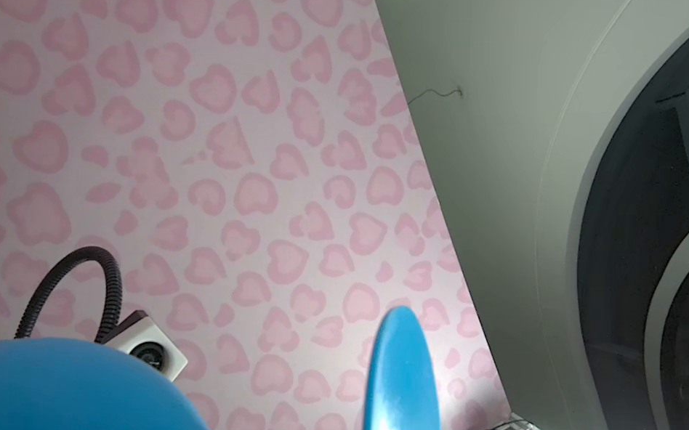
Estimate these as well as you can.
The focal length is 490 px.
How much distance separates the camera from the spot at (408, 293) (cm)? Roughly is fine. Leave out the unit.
90
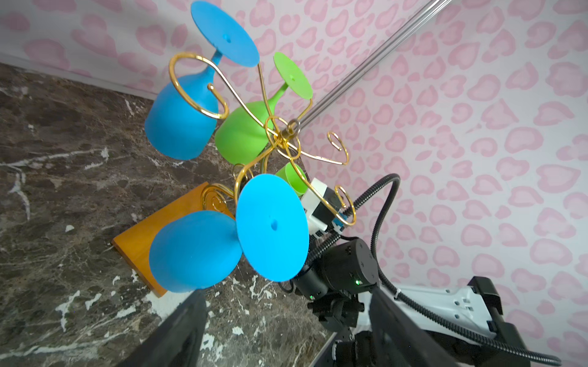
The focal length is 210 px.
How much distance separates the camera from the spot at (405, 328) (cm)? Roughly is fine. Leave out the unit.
7
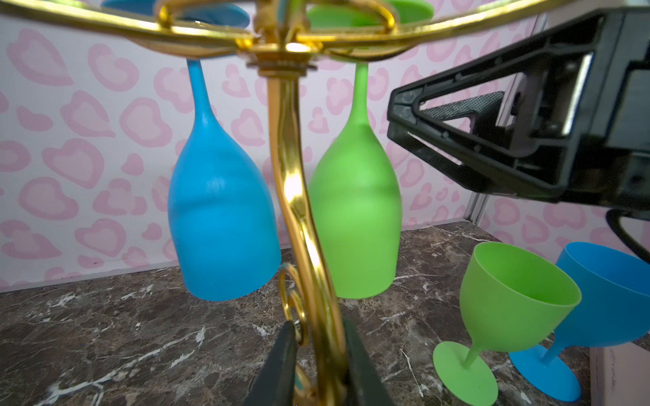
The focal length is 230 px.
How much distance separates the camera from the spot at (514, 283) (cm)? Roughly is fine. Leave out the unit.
26
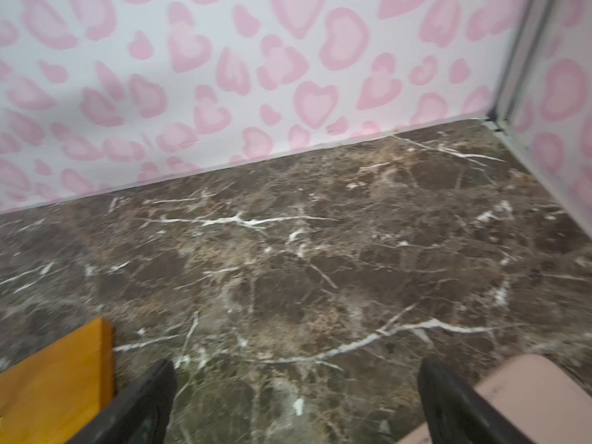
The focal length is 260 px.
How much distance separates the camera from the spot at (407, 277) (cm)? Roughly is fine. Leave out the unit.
27
